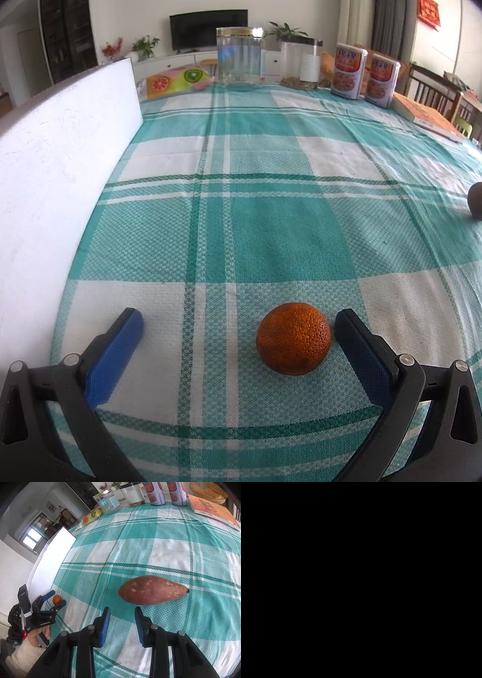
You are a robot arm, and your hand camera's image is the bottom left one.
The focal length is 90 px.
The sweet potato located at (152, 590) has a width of 36 mm.
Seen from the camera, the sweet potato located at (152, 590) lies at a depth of 100 mm.
